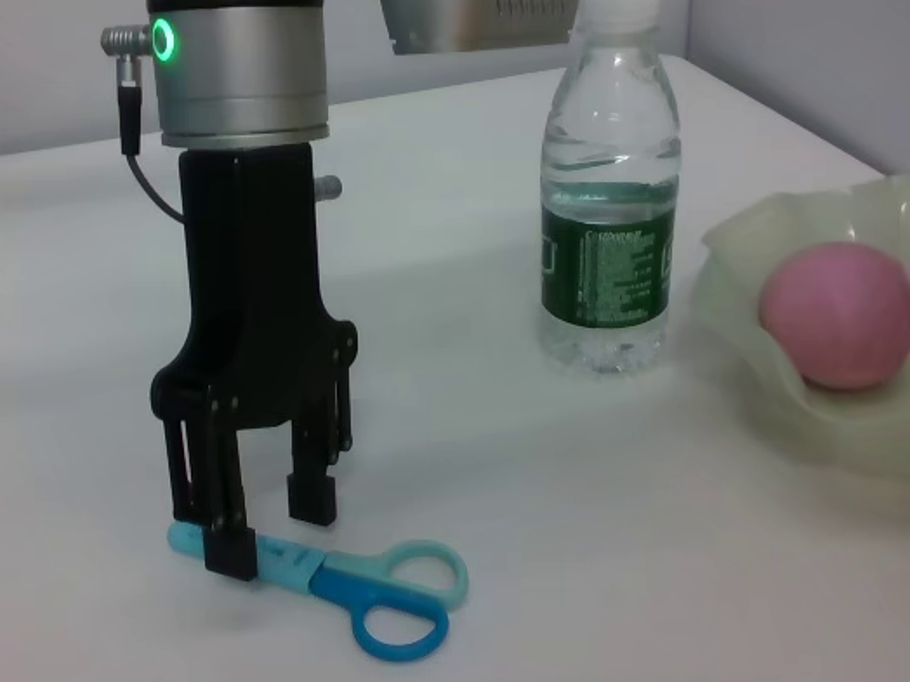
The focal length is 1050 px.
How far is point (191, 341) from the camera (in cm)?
35.3
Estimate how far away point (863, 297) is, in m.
0.451
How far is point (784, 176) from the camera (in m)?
0.684
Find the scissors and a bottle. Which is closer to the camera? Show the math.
Scissors: pixel (360, 583), depth ≈ 39.6 cm
Bottle: pixel (610, 137), depth ≈ 44.9 cm
Comparison: 39.6 < 44.9
Closer: scissors
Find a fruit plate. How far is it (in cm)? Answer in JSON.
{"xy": [858, 431], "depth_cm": 39.9}
